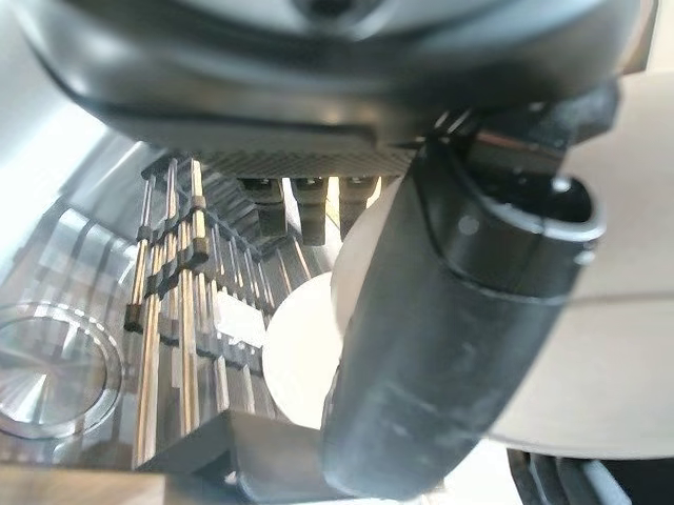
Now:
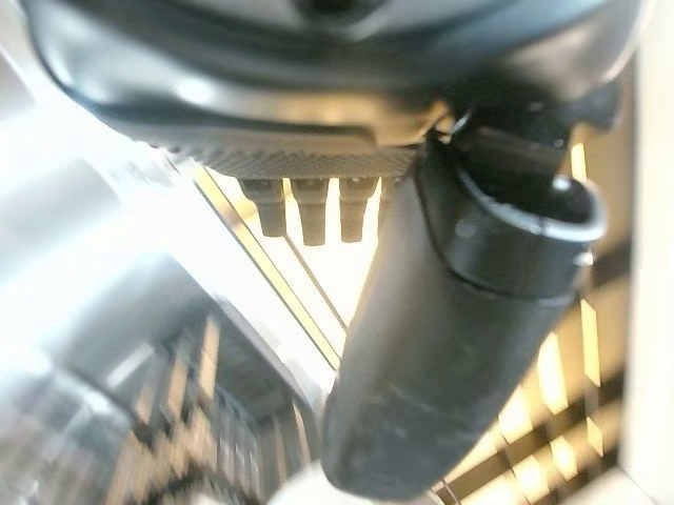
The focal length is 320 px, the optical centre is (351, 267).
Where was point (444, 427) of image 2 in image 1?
on the gripper
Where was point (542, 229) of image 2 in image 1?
on the gripper
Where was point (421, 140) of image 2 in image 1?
on the gripper
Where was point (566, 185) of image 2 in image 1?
on the gripper
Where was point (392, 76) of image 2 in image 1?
on the gripper
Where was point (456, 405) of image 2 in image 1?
on the gripper
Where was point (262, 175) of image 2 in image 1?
on the gripper
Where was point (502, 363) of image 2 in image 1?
on the gripper
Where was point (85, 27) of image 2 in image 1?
on the gripper
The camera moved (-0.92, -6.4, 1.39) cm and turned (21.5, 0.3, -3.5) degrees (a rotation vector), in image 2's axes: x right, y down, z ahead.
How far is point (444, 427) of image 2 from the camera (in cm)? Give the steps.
Same point in image 1: it moves with the camera, so can't triangulate
Depth ≈ 7.1 cm
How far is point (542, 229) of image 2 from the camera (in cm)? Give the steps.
Same point in image 1: it moves with the camera, so can't triangulate
Depth ≈ 4.6 cm
